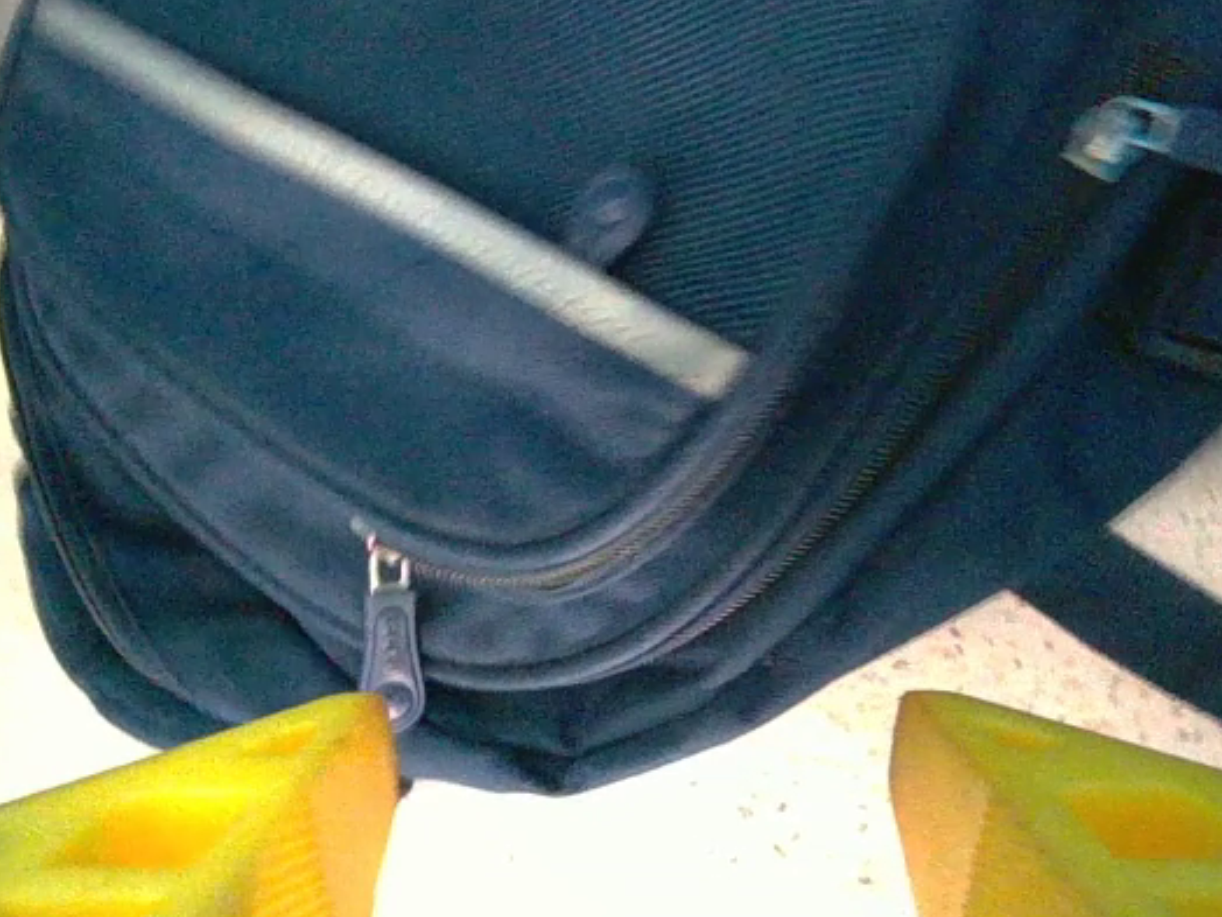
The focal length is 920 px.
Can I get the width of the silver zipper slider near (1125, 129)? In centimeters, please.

approx. 1.2 cm

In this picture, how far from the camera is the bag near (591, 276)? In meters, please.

approx. 0.164 m

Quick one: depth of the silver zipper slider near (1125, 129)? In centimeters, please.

approx. 16.4 cm

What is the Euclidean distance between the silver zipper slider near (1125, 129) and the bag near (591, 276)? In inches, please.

approx. 3.9 in

